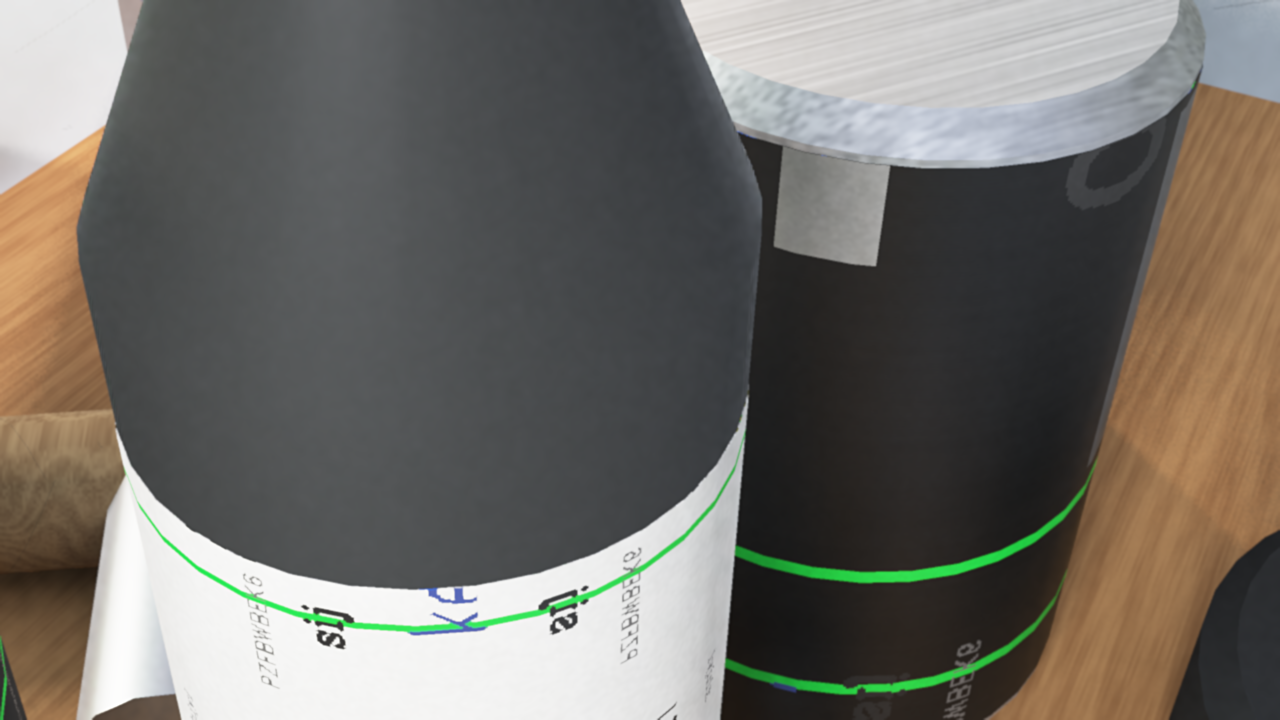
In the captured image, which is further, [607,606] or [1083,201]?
[1083,201]

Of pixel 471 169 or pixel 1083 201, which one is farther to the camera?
pixel 1083 201

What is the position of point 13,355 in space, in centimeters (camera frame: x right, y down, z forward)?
(-11.7, -0.1, 31.5)

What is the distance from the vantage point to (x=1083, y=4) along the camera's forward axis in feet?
0.65

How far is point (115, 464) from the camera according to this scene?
0.26 metres

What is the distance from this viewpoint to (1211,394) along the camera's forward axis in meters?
0.32

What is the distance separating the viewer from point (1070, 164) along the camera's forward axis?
0.18m

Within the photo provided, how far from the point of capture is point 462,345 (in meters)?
0.12

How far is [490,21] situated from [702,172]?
0.075 ft

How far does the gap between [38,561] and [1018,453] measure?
15.1 centimetres

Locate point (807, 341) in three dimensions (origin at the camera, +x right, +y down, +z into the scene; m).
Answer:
(0.020, -0.002, 0.196)

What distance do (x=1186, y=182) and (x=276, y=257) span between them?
296mm

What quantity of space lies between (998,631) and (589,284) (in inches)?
5.26

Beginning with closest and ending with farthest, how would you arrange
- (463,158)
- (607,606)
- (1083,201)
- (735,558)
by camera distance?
(463,158), (607,606), (1083,201), (735,558)

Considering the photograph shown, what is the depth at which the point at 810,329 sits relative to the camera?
0.639 feet

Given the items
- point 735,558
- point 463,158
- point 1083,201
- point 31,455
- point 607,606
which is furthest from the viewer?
point 31,455

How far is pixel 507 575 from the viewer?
5.13 inches

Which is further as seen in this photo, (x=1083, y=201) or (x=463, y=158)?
(x=1083, y=201)

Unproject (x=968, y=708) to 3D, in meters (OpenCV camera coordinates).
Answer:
(0.047, 0.050, 0.243)

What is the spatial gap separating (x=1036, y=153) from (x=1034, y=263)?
0.050 feet

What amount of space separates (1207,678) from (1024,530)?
1.20 inches

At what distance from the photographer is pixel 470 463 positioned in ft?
0.40

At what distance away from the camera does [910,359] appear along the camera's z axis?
0.20 metres
